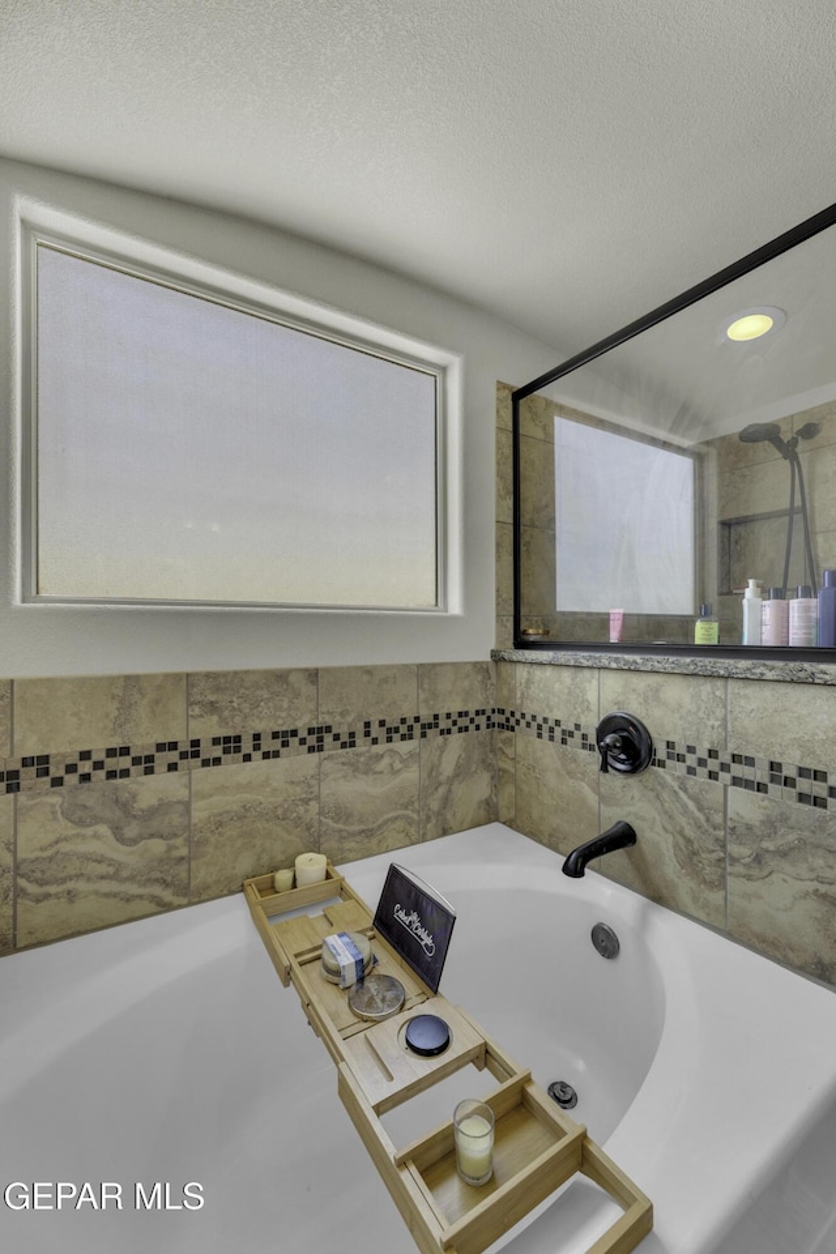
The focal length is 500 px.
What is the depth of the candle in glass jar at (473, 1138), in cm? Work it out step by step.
Edges: (473, 1100), (473, 1186)
True span ≈ 11.3 cm
Span in pixels = 1186 − 1100 = 86 px
Depth = focal length × true span / span in pixels = 500 × 11.3 / 86 = 65.7 cm
